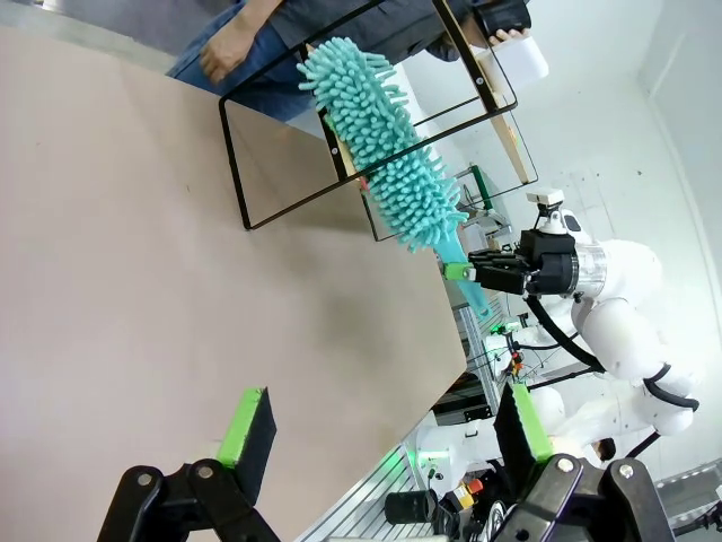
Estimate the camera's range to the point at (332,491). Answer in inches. ~20.0 in
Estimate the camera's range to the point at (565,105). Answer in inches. ~136.0 in
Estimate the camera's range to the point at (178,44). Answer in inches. ~69.8 in
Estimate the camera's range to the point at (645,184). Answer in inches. ~122.7 in
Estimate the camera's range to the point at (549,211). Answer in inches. ~19.5 in
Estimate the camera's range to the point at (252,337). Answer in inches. ~19.0 in
